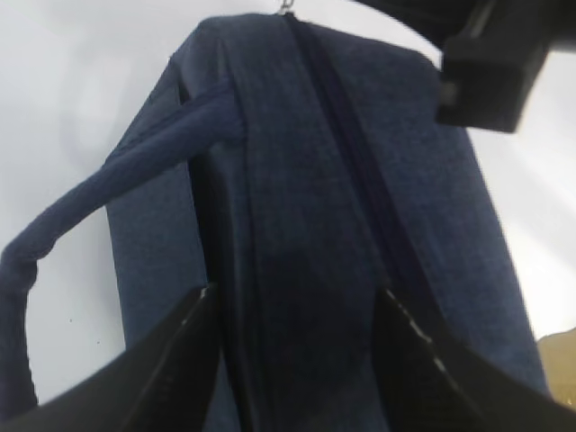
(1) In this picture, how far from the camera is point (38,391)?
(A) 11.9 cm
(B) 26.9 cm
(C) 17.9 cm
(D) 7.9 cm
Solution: B
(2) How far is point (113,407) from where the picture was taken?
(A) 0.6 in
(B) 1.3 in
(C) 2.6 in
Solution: C
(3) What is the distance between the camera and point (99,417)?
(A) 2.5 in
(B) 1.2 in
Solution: A
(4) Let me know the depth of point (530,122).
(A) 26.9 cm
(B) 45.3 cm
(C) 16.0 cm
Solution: B
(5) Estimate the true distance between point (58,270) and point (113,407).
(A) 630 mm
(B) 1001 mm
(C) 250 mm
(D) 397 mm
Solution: C
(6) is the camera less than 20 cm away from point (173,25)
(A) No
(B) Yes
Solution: A
